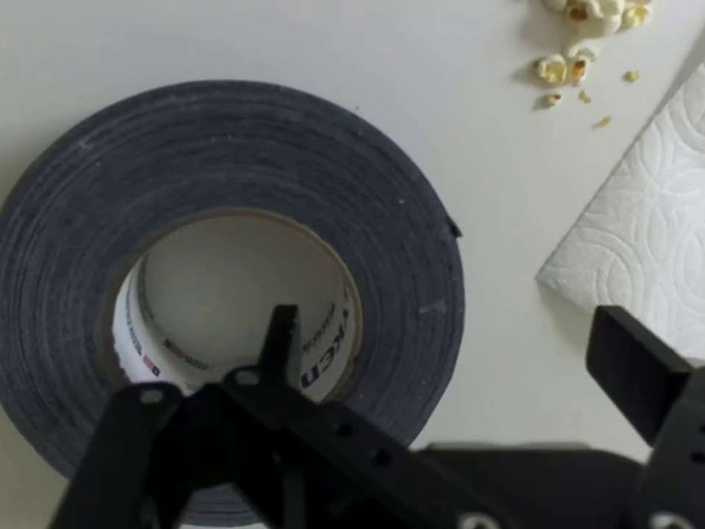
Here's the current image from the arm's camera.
Calculate the distance from the surface at (535, 244) to the surface at (214, 496). Answer: 16.0 cm
In this picture, how far from the camera is the surface at (161, 332)? Answer: 21.5 cm
Using depth, how far is the surface at (657, 370) from the paper towel at (695, 221)? It may not be in the frame, in which case answer "missing". Answer: 13.7 cm
Locate the masking tape and estimate the distance from the camera (centimetres). It may not be in the frame, in which case answer "missing". Answer: (225, 159), 15.3 cm
